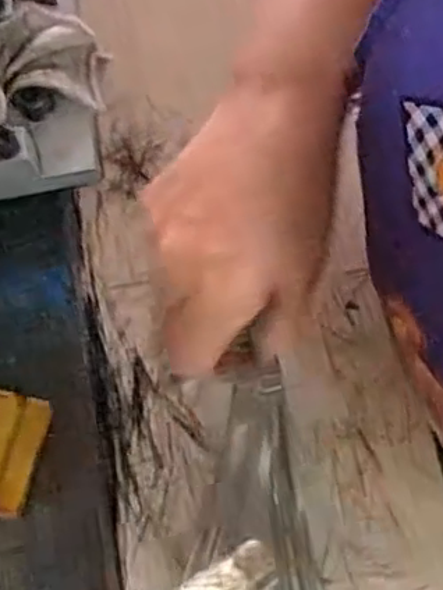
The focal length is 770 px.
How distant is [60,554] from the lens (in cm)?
36.3

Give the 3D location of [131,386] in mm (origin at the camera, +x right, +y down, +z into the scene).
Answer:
(-46, 46, 399)

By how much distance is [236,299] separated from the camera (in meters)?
0.294

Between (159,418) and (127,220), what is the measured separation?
0.108 meters

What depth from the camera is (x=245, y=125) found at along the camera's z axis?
0.299m

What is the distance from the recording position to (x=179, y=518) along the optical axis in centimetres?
38.2

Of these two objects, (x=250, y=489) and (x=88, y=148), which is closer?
(x=88, y=148)

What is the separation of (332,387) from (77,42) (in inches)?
8.25

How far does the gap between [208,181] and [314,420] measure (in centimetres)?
15.1

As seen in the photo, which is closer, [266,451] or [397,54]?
[397,54]

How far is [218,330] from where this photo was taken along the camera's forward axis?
0.299m

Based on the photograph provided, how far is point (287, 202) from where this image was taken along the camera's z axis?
290 millimetres

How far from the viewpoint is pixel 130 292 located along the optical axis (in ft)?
1.349

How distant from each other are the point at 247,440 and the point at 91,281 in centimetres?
11.7

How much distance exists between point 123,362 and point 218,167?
0.141 meters

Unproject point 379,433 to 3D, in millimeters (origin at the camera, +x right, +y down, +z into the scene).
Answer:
(78, 68, 389)

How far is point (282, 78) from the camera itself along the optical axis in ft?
0.965

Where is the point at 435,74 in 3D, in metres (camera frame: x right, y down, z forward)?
(0.065, -0.067, 0.232)

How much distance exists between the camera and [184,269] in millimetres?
292

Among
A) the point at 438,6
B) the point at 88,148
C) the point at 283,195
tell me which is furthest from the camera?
the point at 88,148

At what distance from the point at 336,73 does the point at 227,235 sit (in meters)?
0.078

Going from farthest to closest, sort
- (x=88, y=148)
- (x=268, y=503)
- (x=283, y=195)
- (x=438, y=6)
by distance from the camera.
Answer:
(x=268, y=503), (x=88, y=148), (x=283, y=195), (x=438, y=6)

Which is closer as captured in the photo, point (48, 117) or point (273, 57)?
point (273, 57)
